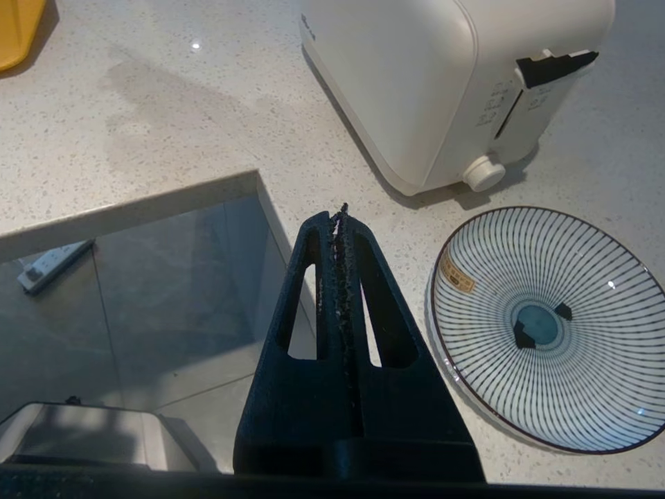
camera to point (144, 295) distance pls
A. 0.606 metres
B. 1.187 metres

B

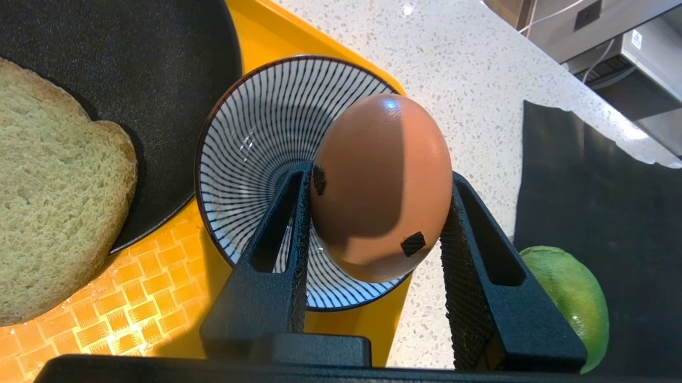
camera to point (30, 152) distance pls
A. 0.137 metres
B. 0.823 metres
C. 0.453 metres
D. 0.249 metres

A

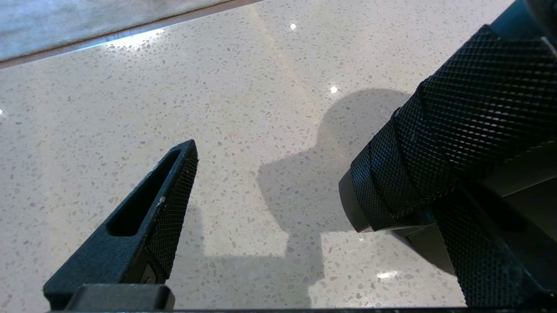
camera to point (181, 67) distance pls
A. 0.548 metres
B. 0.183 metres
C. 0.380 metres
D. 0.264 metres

D

